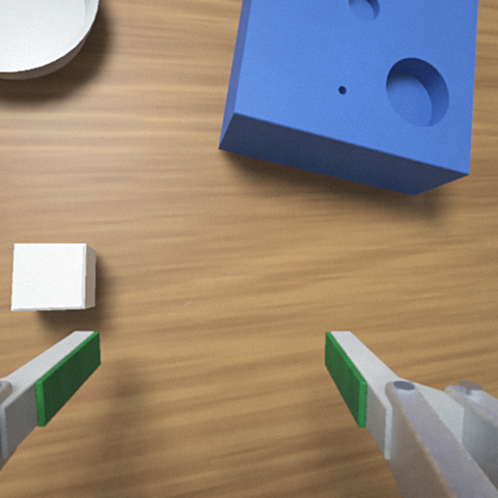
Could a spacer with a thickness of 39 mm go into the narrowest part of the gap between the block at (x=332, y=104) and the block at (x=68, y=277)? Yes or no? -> yes
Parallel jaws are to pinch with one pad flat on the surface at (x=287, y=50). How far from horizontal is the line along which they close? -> 90 deg
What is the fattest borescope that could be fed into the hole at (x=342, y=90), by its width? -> 4 mm
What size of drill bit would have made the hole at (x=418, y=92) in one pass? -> 35 mm
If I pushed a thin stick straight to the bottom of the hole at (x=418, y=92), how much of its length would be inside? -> 11 mm
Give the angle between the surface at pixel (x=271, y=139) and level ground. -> 90 deg
